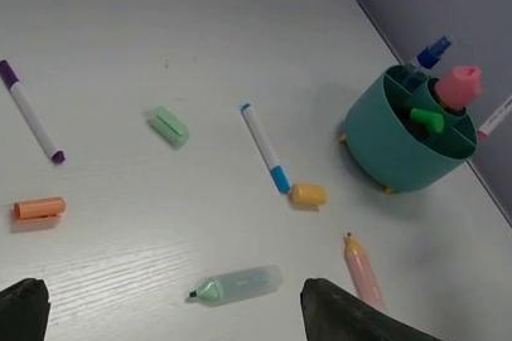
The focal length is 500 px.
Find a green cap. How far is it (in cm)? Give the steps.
Position in the image: (431, 120)
Opposite edges: (410, 116), (443, 125)
Span in pixels = √((443 - 410)² + (125 - 116)²) = 34 px
Physical span ≈ 3.6 cm
Distance = focal length · physical span / span in pixels = 500 · 3.6 / 34 = 52.9 cm
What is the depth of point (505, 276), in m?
0.659
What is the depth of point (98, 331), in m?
0.399
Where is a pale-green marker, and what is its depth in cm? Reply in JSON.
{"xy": [227, 288], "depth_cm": 45.6}
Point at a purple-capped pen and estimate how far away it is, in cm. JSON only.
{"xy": [8, 76], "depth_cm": 47.3}
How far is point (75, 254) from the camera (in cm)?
42.1
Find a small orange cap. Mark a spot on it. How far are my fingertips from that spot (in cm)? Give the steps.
Where the fingertips would meet: at (173, 287), depth ≈ 14.9 cm
Small orange cap: at (47, 208), depth ≈ 41.2 cm
Forward = object depth - fingertip depth = 41.2 - 14.9 = 26.3 cm
Right of the fingertips ≈ -11.6 cm
Down from the fingertips ≈ -3.8 cm
Total distance = √(forward² + right² + down²) = √(26.3² + (-11.6)² + (-3.8)²) = 29.0 cm
